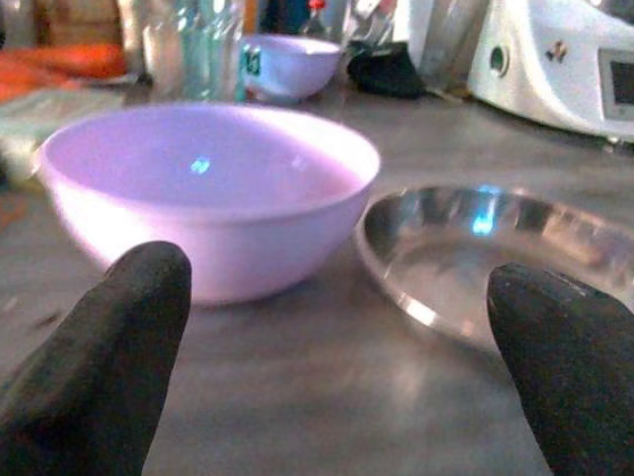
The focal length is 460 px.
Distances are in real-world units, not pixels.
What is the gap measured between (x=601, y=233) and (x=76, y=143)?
26.8cm

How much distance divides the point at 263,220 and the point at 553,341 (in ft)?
0.327

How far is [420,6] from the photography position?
63.3cm

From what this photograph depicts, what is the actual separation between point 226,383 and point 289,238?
0.057 meters

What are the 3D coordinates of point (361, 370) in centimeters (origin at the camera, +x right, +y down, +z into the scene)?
(1.7, 5.1, 17.7)

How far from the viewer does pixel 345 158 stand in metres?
0.235

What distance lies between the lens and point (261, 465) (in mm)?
139

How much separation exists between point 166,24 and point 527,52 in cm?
37.4

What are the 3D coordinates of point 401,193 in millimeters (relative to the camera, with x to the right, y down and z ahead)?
(47, -25, 259)

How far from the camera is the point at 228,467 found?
137 millimetres

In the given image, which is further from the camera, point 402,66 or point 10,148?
point 402,66

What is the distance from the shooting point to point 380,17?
0.641 meters

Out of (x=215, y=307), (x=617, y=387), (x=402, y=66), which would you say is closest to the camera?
(x=617, y=387)

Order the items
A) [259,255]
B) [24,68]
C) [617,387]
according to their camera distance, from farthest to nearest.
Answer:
1. [24,68]
2. [259,255]
3. [617,387]

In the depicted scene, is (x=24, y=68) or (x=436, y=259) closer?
(x=436, y=259)

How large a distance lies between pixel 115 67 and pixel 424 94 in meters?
0.410

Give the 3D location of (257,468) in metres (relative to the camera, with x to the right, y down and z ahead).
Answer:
(-0.018, 0.070, 0.138)

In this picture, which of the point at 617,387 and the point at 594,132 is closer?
the point at 617,387

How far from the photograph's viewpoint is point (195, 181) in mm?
247

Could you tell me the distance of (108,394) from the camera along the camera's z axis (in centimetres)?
6.1

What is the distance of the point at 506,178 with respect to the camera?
39.0 centimetres

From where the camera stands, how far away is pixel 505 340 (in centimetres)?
9.2
